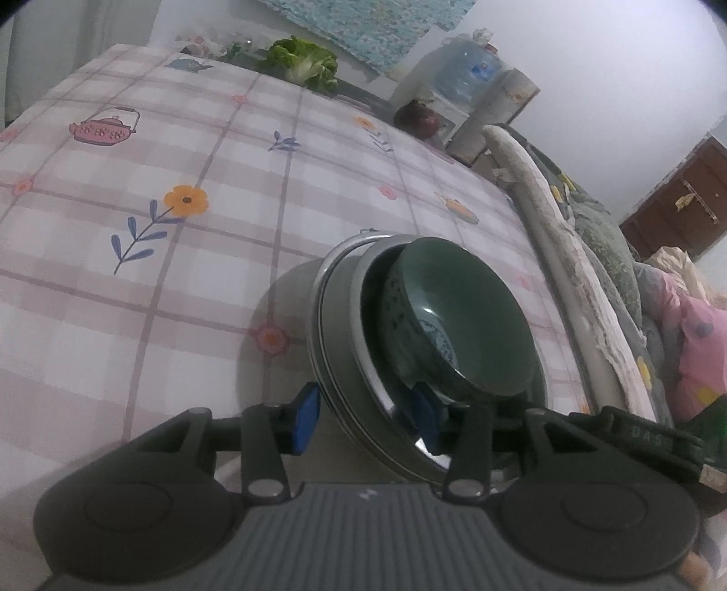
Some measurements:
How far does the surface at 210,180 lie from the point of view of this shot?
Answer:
9.7 inches
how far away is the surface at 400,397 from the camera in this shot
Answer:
6.0 inches
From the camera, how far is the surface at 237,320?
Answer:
7.8 inches
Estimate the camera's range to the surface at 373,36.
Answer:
58.6 inches
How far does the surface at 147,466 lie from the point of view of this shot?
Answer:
2.3 inches
